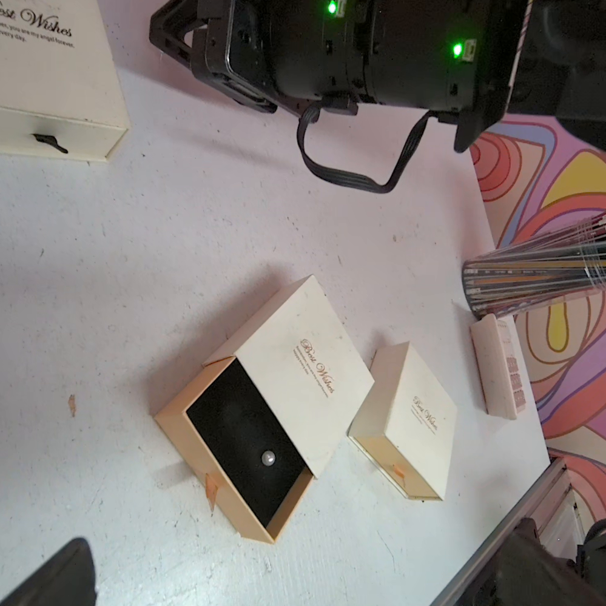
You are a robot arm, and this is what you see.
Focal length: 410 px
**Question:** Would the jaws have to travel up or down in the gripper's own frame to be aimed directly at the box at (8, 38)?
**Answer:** Go up.

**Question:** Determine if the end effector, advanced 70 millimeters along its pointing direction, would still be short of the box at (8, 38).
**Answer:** Yes.

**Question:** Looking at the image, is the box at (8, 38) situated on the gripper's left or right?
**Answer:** Going by the photo, left.

